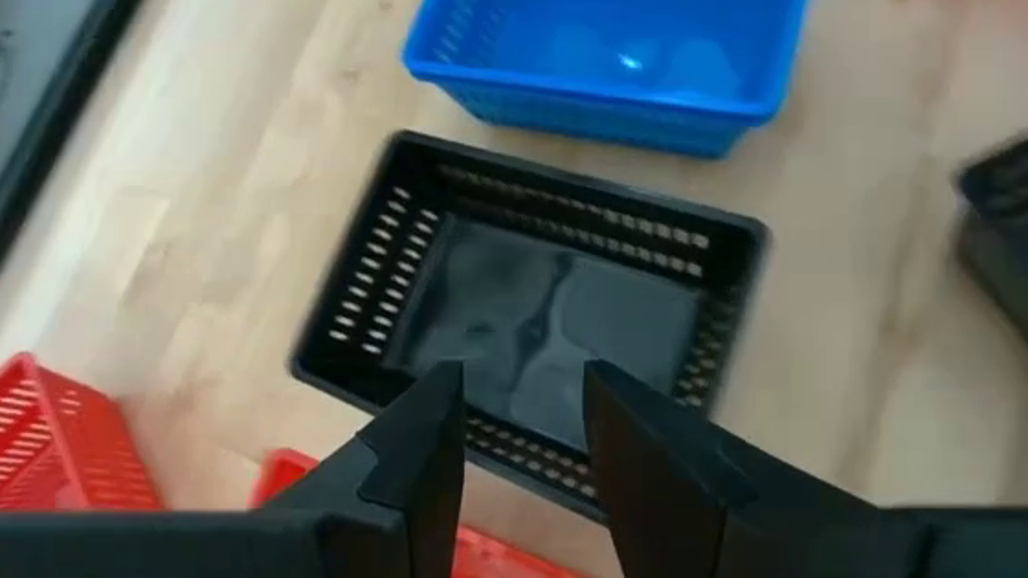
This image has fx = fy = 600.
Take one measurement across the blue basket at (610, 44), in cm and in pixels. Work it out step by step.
True size ≈ 15.3 cm
Opposite edges: (404, 53), (793, 53)
Apparent size = 793 - 404 = 389 px
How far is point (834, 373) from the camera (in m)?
0.233
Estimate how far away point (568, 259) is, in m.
0.276
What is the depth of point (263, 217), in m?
0.340
